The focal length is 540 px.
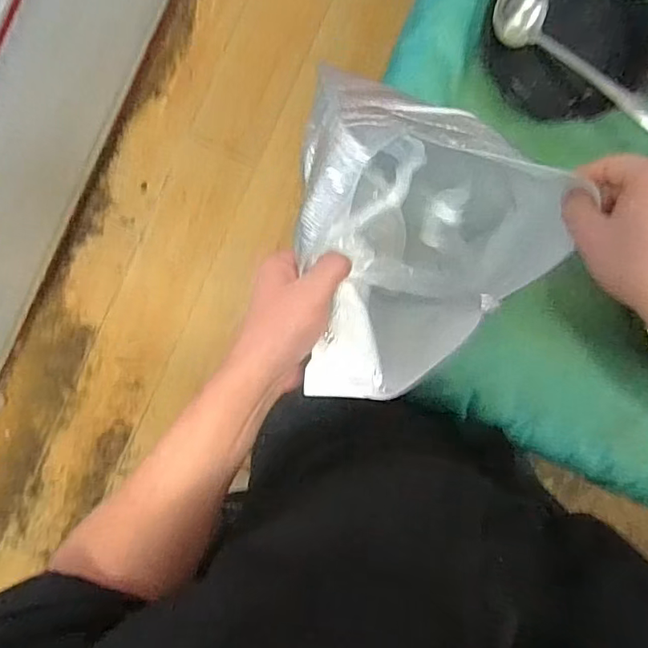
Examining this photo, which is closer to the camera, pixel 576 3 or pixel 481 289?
pixel 481 289

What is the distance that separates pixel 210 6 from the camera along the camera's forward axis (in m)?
1.461

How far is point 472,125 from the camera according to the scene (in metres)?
0.418

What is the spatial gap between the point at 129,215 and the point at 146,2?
1.741 feet

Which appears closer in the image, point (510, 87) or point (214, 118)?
point (510, 87)

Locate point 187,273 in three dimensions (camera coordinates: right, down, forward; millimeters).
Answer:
(-393, -144, 1560)

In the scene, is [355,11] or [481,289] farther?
[355,11]

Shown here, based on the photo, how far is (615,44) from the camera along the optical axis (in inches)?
26.69

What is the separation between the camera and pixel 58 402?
1597mm

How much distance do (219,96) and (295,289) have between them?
1.302 metres

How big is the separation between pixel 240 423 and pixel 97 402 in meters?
1.358

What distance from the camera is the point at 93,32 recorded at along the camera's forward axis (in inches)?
45.50

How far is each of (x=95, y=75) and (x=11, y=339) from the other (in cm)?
72.8

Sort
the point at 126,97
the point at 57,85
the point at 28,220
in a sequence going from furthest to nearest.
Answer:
the point at 126,97 → the point at 28,220 → the point at 57,85

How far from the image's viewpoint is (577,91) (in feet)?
2.287

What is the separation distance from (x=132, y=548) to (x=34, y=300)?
1322 mm

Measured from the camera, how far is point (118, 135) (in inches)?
57.87

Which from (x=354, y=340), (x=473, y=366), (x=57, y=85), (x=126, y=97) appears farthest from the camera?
(x=126, y=97)

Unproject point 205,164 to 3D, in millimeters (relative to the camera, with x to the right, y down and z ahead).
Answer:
(-329, -444, 1508)

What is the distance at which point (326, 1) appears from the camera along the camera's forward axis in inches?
57.73

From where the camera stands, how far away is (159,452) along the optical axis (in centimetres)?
37.7

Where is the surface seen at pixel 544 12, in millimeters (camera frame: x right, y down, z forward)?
(273, -387, 674)

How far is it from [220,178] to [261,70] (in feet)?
1.041
